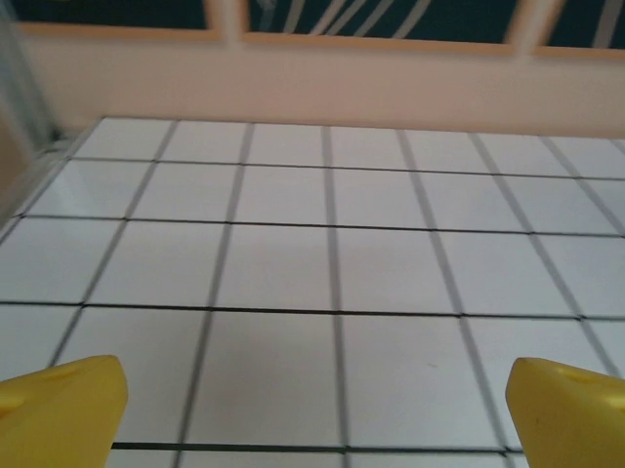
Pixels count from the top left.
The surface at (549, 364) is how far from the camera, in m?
Around 0.085 meters
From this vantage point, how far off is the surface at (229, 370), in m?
Around 0.267 meters
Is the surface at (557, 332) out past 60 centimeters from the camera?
Nope
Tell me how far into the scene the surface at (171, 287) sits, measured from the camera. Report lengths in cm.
Around 31.6 centimeters
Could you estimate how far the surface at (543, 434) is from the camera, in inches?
Around 3.1 inches
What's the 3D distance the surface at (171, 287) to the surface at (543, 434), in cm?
Around 28.7 centimeters
